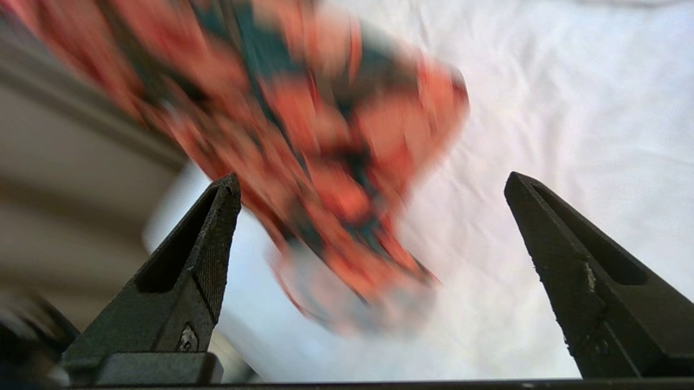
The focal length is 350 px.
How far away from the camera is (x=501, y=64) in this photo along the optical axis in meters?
0.742

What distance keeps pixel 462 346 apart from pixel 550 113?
472 millimetres

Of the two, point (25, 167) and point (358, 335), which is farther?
point (25, 167)

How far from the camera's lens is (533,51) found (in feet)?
2.388

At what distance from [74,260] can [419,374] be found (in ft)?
4.654

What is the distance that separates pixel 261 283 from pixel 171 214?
1.027 feet

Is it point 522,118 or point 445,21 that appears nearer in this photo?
point 522,118

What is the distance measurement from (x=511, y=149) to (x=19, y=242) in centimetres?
156.3

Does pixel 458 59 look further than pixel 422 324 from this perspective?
Yes

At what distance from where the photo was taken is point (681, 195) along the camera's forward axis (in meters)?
0.561

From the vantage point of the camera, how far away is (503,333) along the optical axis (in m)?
0.576

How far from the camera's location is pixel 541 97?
68.7 cm

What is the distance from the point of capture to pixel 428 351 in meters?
0.604

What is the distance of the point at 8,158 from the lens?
1.078 m

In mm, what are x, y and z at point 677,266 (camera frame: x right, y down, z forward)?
(514, 109, 534)

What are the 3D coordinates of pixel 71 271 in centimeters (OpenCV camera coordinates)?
(-108.7, 29.5, 134.2)

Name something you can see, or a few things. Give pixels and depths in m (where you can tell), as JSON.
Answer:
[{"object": "shirt", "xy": [336, 163]}, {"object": "white sheet", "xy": [570, 109], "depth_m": 0.661}]

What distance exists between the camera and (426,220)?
2.236 ft
